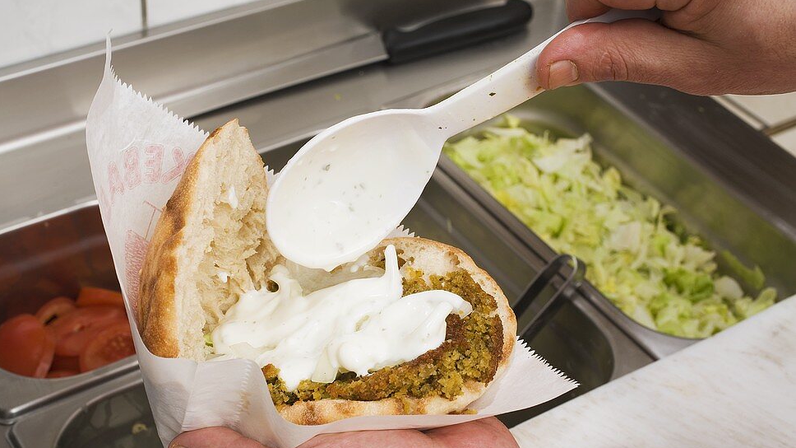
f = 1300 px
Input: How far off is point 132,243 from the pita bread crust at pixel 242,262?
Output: I get 5.1 centimetres.
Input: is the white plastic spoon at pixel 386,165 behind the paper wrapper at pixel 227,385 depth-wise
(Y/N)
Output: Y
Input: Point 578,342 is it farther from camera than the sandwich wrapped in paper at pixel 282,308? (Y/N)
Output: Y
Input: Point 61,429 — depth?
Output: Close to 62.6 centimetres.
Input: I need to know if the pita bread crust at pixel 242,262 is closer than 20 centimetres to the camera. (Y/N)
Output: N
